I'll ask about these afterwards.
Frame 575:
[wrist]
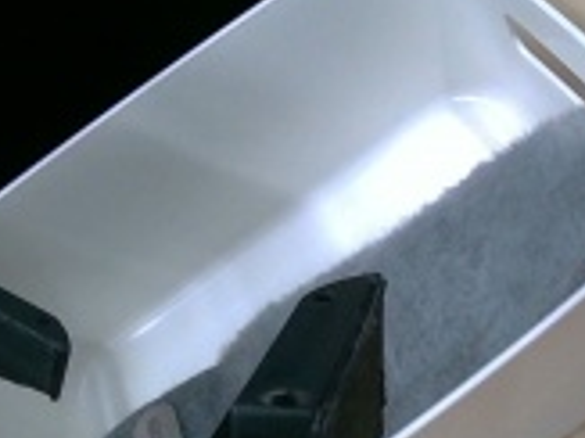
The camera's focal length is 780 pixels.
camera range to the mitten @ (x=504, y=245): 10 inches.
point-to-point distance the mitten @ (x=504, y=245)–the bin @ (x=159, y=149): 7 inches.
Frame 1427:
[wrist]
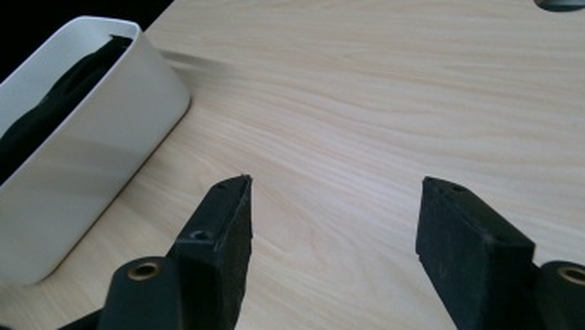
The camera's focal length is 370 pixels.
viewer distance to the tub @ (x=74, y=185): 14 inches.
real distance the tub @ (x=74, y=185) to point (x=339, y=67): 11 inches.
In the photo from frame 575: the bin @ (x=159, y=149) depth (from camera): 14 inches.
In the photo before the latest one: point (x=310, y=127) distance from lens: 15 inches.
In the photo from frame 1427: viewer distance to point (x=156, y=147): 16 inches.
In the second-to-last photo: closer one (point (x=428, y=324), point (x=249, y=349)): Point (x=428, y=324).
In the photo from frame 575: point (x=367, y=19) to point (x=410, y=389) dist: 7 inches.
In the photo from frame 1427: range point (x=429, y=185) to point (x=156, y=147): 14 inches.
